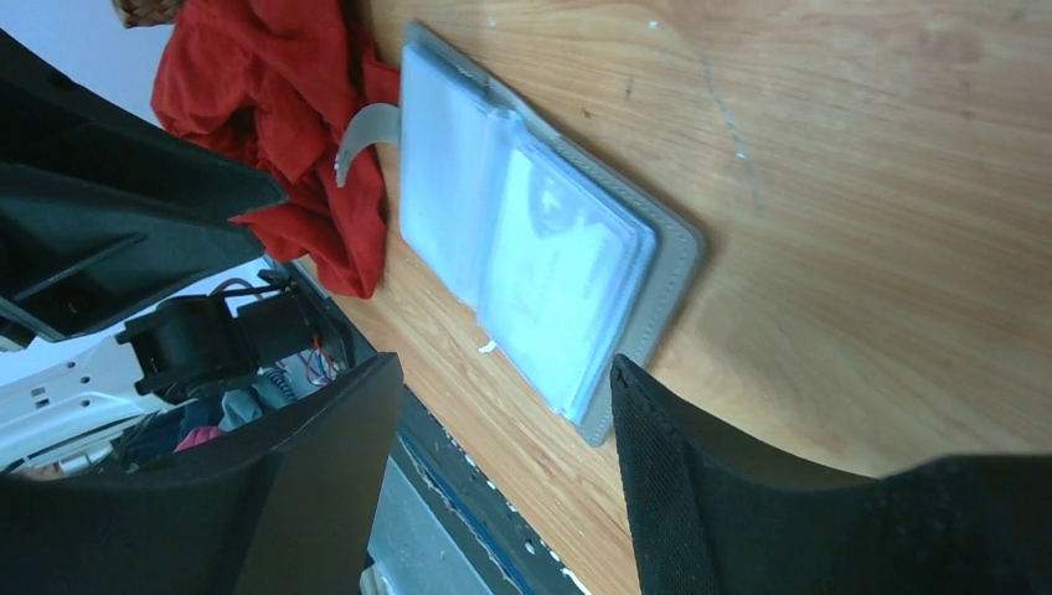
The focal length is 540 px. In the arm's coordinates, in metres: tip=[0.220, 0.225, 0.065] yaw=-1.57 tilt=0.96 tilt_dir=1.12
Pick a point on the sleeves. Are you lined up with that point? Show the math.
Sleeves: pixel (546, 267)
Going straight down, the gripper lands at: (601, 319)
Error right in the picture ≈ -0.026 m
Error up in the picture ≈ 0.009 m
Picture right, in the arm's axes = (cos(yaw), sin(yaw)) = (cos(-1.57), sin(-1.57)) = (0.001, -1.000)
Picture up, in the arm's axes = (-sin(yaw), cos(yaw)) = (1.000, 0.001)
Move = error right * picture right + error up * picture up = -0.026 * (0.001, -1.000) + 0.009 * (1.000, 0.001) = (0.009, 0.026) m
Target = tip + move = (0.220, 0.225) + (0.009, 0.026) = (0.229, 0.251) m
Length of the move = sqrt(0.009^2 + 0.026^2) = 0.028 m
Lined up (within 0.02 m)? 0.028 >= 0.02, so no
